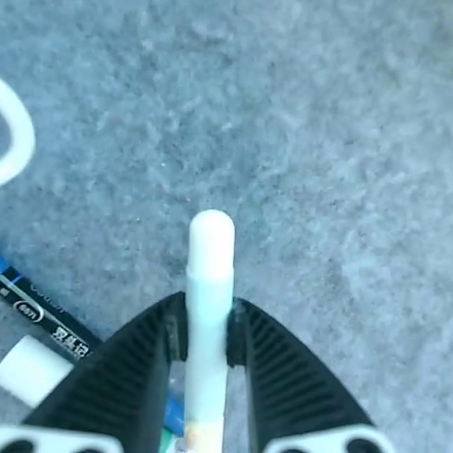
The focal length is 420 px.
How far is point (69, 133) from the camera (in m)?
0.15
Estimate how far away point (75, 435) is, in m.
0.07
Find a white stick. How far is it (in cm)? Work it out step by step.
Pixel: (210, 271)
Opposite edges: (188, 331), (225, 332)
Apparent size = sqrt((225 - 188)^2 + (332 - 331)^2) = 37 px
Actual size ≈ 1.1 cm
Depth = focal length * actual size / apparent size = 420 * 1.1 / 37 = 12.5 cm
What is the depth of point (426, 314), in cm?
17.4
